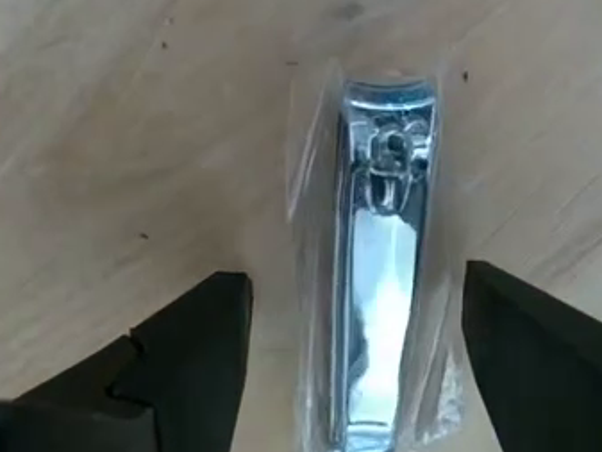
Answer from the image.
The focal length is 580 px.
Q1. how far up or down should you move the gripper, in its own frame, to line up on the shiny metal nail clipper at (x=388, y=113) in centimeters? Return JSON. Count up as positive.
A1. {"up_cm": 4}

